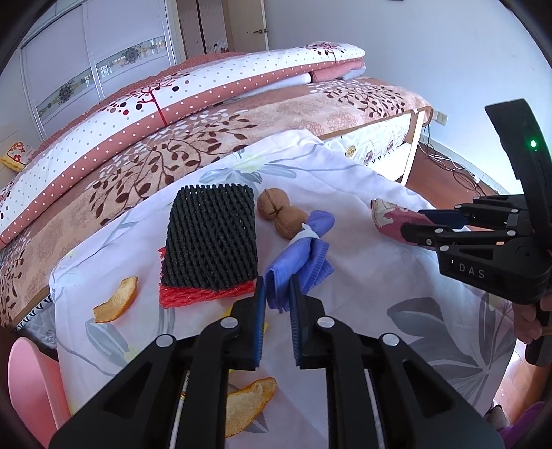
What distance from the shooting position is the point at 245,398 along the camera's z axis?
110 mm

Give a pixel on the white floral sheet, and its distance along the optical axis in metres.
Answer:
(379, 327), 0.143 metres

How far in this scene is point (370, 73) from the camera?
128.8 cm

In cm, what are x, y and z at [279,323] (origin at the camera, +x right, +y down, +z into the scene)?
(0.2, 7.6, 15.8)

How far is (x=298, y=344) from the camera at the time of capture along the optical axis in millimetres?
70

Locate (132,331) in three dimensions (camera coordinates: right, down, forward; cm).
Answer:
(-13.9, 10.0, 15.2)

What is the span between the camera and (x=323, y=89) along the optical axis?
20.94 inches

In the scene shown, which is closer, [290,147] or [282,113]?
[290,147]

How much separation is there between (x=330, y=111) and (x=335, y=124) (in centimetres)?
4.4

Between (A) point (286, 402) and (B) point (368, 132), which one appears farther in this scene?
(B) point (368, 132)

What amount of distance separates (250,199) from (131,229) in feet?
0.567

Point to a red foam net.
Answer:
[206, 295]

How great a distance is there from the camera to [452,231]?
11.9 centimetres

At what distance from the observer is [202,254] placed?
0.163m

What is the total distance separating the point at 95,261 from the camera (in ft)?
0.661

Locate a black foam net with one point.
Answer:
(210,237)

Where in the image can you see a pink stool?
(27, 380)

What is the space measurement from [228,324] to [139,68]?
8.375 ft

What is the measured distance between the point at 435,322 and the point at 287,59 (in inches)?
26.95

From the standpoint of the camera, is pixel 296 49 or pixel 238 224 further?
pixel 296 49

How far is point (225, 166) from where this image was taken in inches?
11.60
